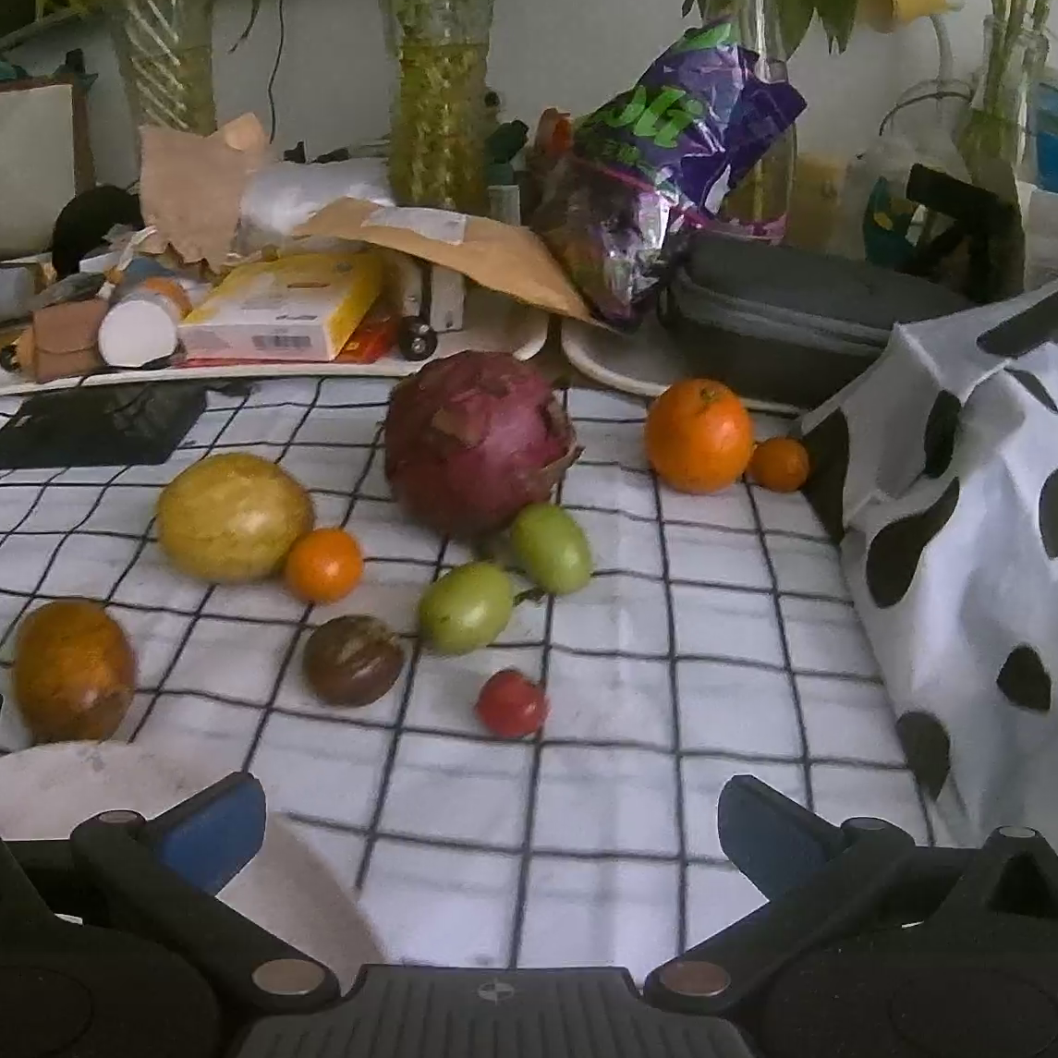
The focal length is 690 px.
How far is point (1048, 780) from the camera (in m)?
0.17
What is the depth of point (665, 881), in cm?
18.9
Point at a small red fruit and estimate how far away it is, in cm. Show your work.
Position in the image: (510, 705)
Edges: (484, 686), (540, 727)
Apparent size = sqrt((540 - 484)^2 + (727 - 686)^2) = 69 px
True size: about 2.2 cm
Distance = focal length * true size / apparent size = 690 * 2.2 / 69 = 22.0 cm
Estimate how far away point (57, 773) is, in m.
0.18
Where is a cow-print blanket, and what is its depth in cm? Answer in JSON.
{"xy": [1028, 484], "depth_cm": 21.2}
